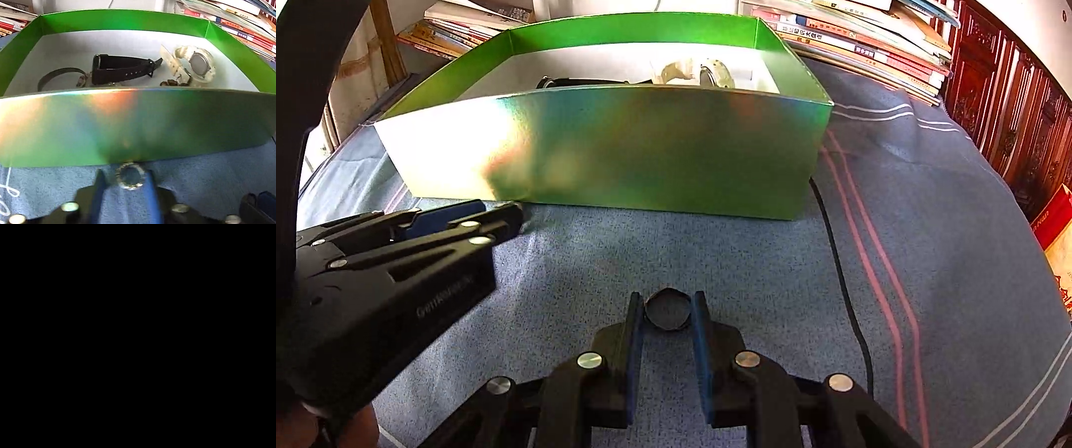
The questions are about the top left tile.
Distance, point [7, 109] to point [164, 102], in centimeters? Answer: 8.3 cm
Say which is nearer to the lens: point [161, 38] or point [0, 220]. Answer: point [0, 220]
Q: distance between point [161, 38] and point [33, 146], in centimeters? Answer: 24.7 cm
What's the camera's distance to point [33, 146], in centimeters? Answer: 9.8 cm
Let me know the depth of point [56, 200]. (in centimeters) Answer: 10.6 cm
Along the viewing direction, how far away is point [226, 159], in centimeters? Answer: 15.0 cm
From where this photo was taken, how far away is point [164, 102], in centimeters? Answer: 9.1 cm
